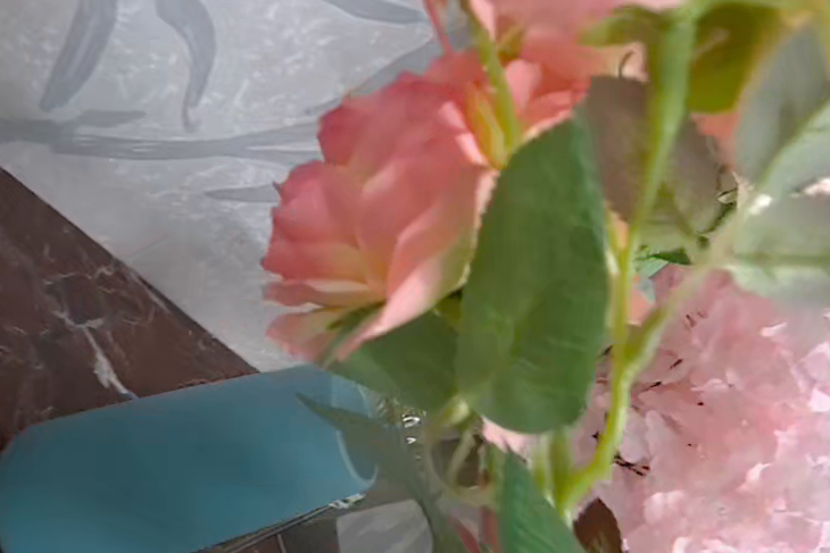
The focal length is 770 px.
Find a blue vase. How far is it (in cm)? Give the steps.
Location: (158, 484)
Endpoints: (162, 395), (208, 549)
Span in the image = √((208 − 162)² + (549 − 395)²) = 161 px
True span ≈ 8.7 cm
Depth = focal length × true span ÷ span in the image = 770 × 8.7 ÷ 161 = 41.6 cm
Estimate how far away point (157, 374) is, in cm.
65.5
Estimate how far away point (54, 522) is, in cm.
43.0
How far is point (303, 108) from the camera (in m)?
0.573
